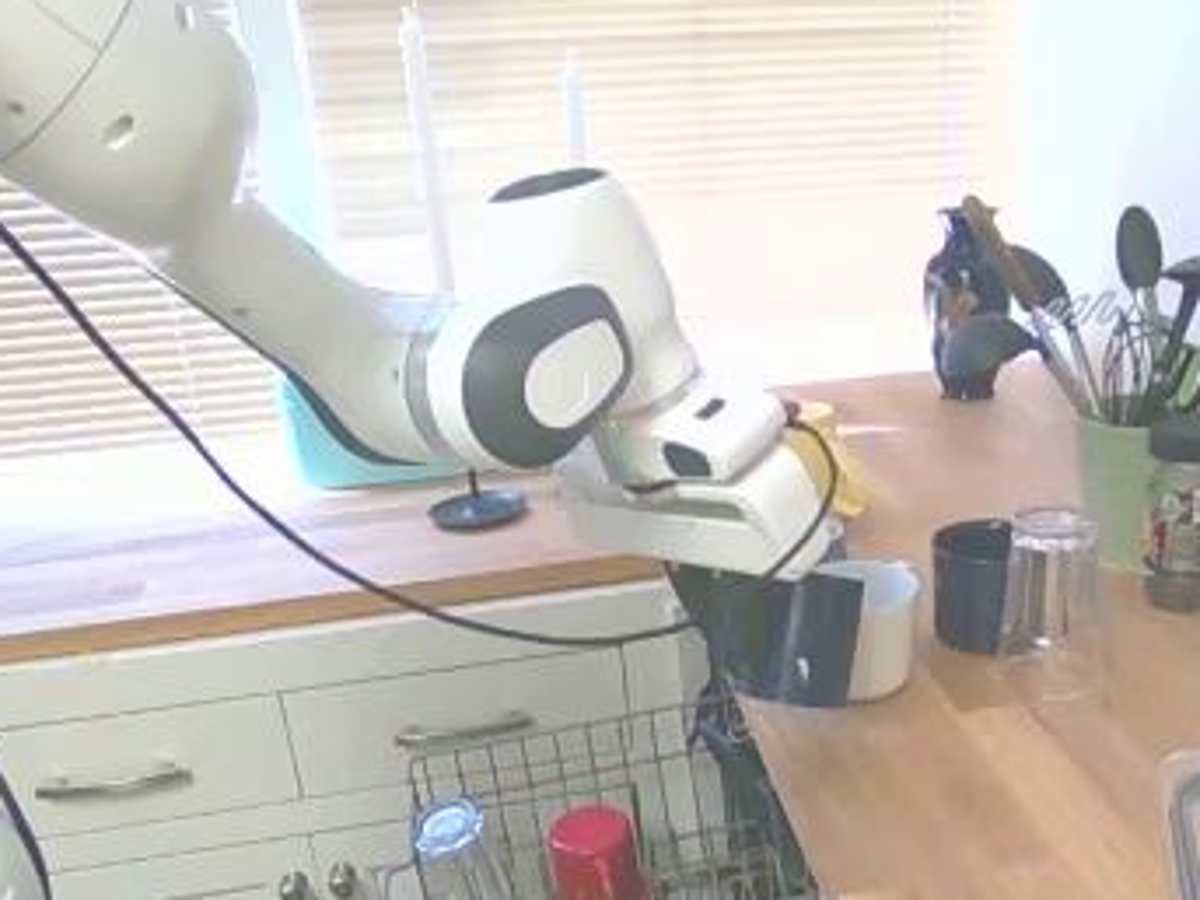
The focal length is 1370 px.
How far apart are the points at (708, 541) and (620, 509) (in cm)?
7.3
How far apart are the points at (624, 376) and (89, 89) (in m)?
0.296
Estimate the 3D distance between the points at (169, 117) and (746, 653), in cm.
48.8
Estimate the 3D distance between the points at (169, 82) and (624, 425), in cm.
31.3
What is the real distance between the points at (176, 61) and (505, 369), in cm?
20.6
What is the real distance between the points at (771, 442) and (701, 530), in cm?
8.1
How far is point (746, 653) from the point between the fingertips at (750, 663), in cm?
2.8
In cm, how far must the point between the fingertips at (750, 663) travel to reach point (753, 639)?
3.1
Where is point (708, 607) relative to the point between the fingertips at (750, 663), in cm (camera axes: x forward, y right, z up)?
-3.1, -2.8, 3.9
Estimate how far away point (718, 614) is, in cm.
91.8
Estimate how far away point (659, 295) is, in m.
0.774
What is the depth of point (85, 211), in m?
0.571
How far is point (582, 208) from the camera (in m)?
0.733
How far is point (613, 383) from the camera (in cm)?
73.9
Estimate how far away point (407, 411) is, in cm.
73.0
